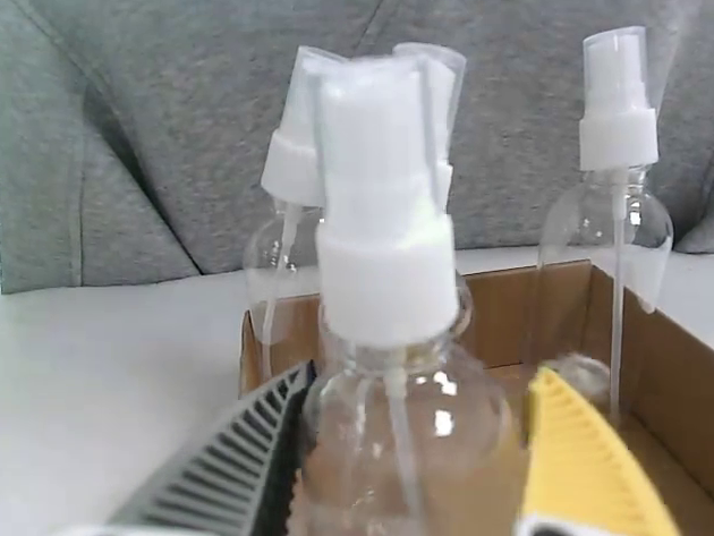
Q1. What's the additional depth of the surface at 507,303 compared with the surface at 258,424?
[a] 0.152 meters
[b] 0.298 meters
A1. a

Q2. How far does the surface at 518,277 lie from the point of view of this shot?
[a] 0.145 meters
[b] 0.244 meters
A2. b

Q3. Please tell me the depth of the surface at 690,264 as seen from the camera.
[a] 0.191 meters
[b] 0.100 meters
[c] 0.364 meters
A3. c

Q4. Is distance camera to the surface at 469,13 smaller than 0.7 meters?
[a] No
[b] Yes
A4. b

